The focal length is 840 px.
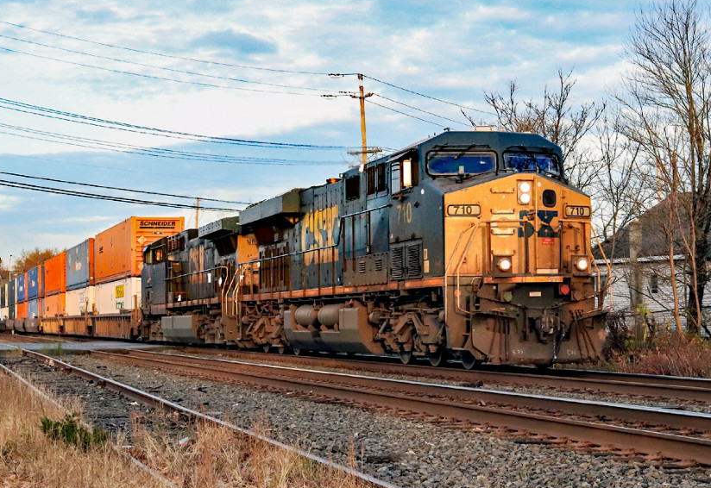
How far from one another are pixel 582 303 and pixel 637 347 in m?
3.52

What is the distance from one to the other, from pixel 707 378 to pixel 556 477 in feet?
22.0

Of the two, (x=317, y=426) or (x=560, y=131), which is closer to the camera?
(x=317, y=426)

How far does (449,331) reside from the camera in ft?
41.2

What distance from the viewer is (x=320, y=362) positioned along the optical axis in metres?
16.9

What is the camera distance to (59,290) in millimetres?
45434

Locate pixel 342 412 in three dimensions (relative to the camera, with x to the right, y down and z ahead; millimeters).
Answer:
(-156, 1961, 9700)

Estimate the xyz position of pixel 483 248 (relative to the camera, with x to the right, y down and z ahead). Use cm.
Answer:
(198, 7, 1295)

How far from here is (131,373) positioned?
1656cm

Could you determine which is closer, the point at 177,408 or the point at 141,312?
the point at 177,408

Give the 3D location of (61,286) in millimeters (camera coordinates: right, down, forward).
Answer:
(-15947, 2319, 45312)

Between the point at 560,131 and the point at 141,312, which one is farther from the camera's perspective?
the point at 141,312

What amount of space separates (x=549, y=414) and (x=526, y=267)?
14.8 ft

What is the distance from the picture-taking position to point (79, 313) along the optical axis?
132ft

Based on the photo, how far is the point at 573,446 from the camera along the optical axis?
701 centimetres

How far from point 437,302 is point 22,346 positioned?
2158 cm

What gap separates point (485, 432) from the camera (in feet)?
25.9

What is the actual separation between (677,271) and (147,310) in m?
17.9

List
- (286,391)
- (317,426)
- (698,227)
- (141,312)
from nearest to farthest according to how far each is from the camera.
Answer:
(317,426)
(286,391)
(698,227)
(141,312)

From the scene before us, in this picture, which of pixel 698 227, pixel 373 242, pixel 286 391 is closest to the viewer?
pixel 286 391

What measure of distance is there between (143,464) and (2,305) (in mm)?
66942

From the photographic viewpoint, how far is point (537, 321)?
12567 mm

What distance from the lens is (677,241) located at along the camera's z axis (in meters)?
22.3
